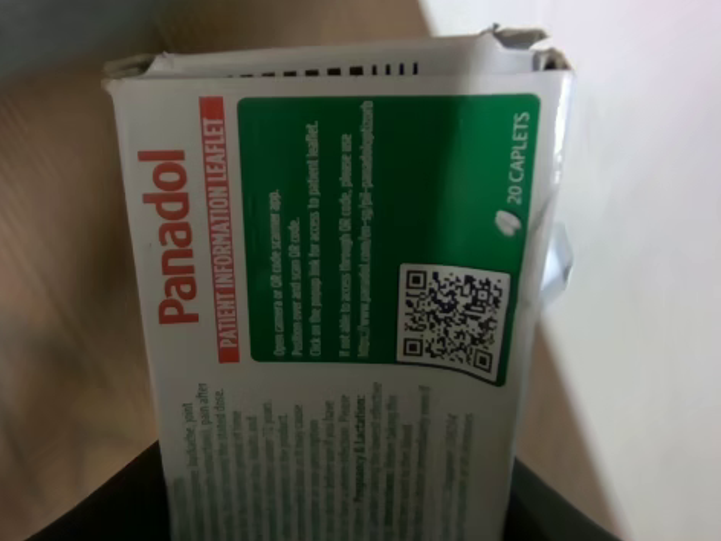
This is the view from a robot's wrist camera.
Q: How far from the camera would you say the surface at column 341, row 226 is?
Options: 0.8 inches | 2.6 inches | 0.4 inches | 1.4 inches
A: 2.6 inches
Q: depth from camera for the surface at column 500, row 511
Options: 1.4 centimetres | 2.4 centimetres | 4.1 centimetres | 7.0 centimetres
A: 7.0 centimetres
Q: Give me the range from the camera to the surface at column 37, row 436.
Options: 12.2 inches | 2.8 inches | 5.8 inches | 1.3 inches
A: 12.2 inches
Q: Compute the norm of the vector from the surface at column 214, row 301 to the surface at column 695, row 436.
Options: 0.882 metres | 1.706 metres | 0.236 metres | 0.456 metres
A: 0.882 metres
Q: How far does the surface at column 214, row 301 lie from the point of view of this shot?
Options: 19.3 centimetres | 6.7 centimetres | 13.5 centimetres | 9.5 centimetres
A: 6.7 centimetres
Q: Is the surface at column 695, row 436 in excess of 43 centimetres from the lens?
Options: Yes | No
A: Yes
